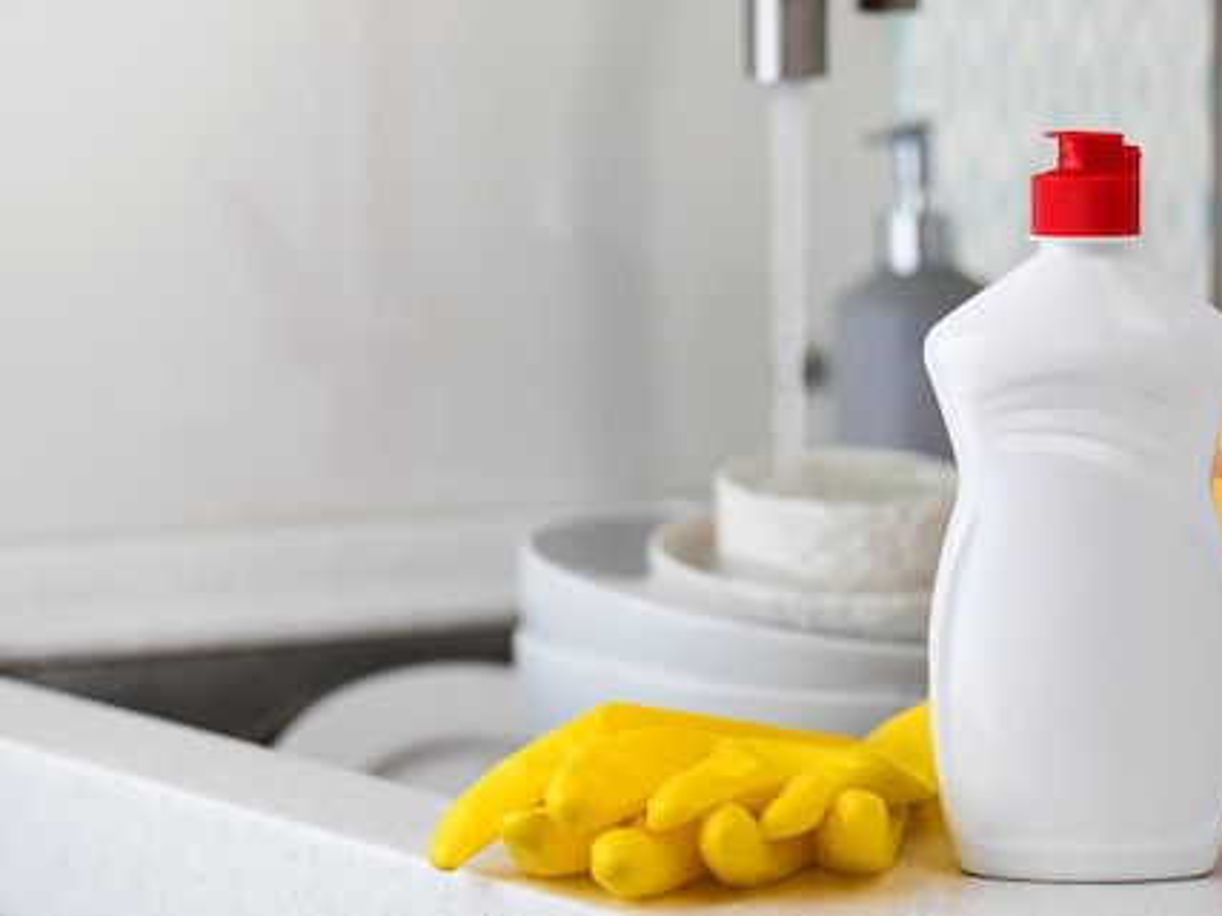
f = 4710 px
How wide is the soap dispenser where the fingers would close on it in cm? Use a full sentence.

The soap dispenser is roughly 6 centimeters across.

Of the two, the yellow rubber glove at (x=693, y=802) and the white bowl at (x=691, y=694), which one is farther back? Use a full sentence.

Of the yellow rubber glove at (x=693, y=802) and the white bowl at (x=691, y=694), the more distant from the viewpoint is the white bowl.

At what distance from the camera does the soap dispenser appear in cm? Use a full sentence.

The soap dispenser has a depth from the camera of 194 centimeters.

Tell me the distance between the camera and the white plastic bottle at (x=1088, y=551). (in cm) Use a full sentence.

Relative to the camera, the white plastic bottle at (x=1088, y=551) sits at a depth of 141 centimeters.

